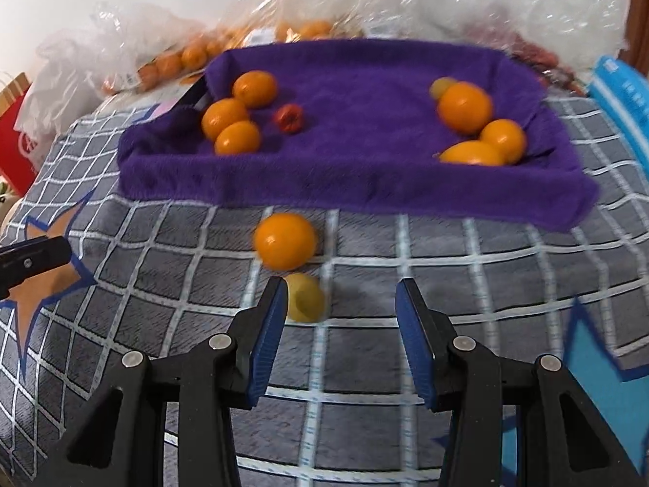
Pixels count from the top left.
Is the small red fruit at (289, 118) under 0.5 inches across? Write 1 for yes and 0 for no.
0
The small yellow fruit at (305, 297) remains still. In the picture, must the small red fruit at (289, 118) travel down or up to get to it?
down
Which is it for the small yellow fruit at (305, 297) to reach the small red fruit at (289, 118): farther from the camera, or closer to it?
farther
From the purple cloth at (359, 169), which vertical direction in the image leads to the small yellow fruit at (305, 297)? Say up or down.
down
